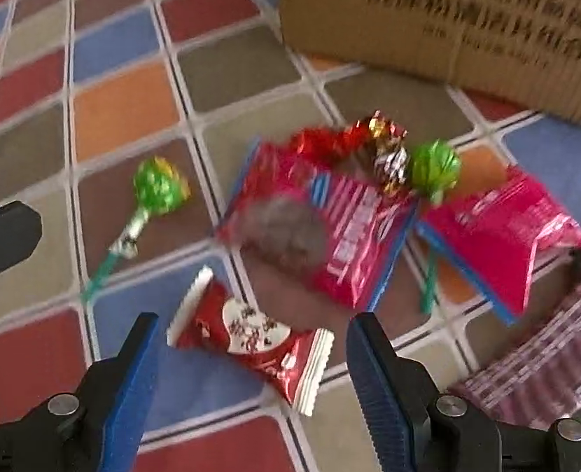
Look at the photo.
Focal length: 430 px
<question>How much deeper does the counter at pixel 138,51 sit in the image than the spot at 200,360? In millimeters, please.</question>
<answer>98</answer>
<question>Estimate the distance from the camera to the crinkled foil sweet at pixel 386,145. In millimeters, please.</question>
<answer>192</answer>
<question>Between the spot at 306,113 and the spot at 505,217, what's closest to the camera?</question>
<answer>spot at 505,217</answer>
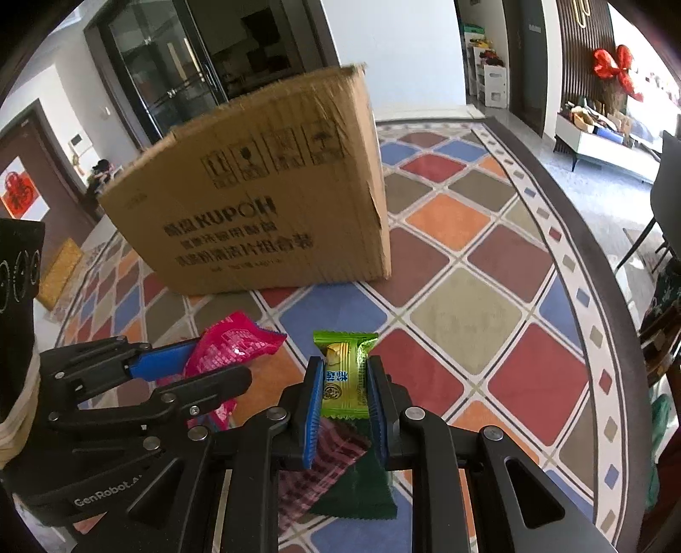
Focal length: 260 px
<question>How much deeper does the spot at 334,266 sit in the image than the green candy at pixel 343,374? In millimeters, please.</question>
<answer>81</answer>
<question>Estimate the distance from the camera to the dark green packet at pixel 362,489. In millimeters, please.</question>
<answer>117</answer>
<question>Between the spot at 368,327 and the spot at 265,115, what's closest to the camera?</question>
<answer>spot at 265,115</answer>
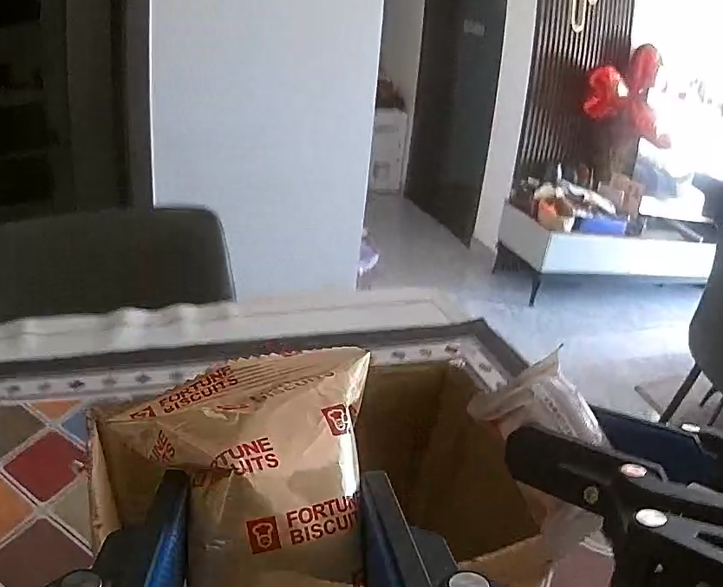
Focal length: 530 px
<question>How much deeper does the cardboard box at pixel 454,455 sit in the image than the biscuit bag at pixel 272,481? In millimeters, please.</question>
<answer>251</answer>
<question>Estimate the distance from the camera to the spot at 627,401. In millimeters, please.</question>
<answer>1885</answer>
<question>Between the spot at 684,356 and the spot at 689,123, what's closest to the camera?</question>
<answer>spot at 684,356</answer>
